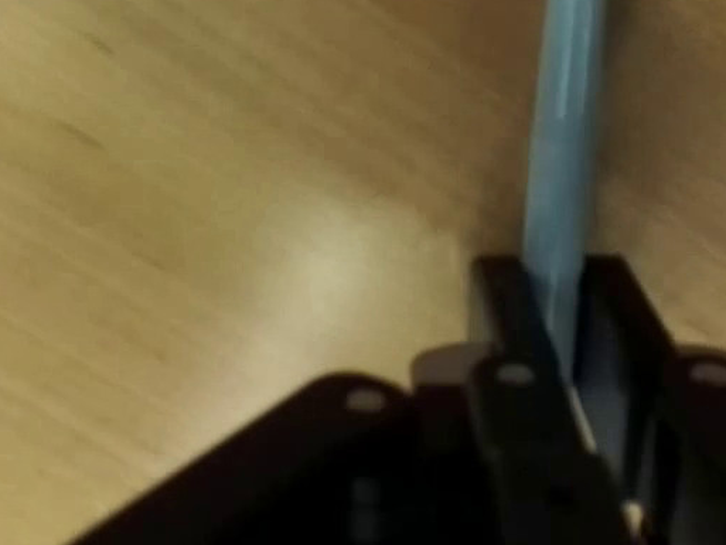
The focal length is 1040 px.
Operator: Tell me how far into the scene the green pen at (566, 133) sits, measured from the camera.
Robot: Around 155 mm
Operator: farther from camera: pixel (534, 466) or pixel (537, 290)?
Robot: Pixel (537, 290)
Operator: Less than 80 mm between the lens and pixel (278, 78)?
Robot: Nope
Operator: What's the depth of pixel (709, 320) in this frame?
Robot: Around 178 mm
Operator: What depth would a depth sensor at the camera report for pixel (321, 51)?
Robot: Around 160 mm
Operator: Estimate the real-world distance between pixel (537, 290) and the green pen at (566, 133).
Robot: Around 26 mm
